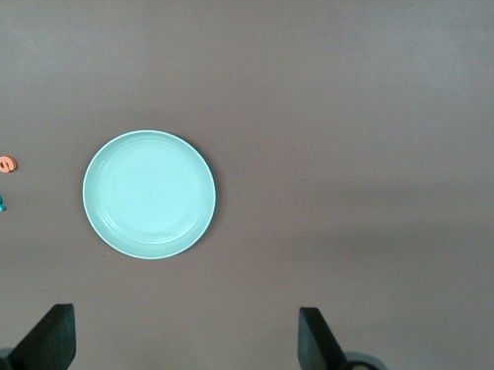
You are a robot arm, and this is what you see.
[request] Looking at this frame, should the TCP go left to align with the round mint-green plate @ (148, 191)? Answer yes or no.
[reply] yes
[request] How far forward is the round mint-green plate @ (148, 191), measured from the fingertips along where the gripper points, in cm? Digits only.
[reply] 42.7
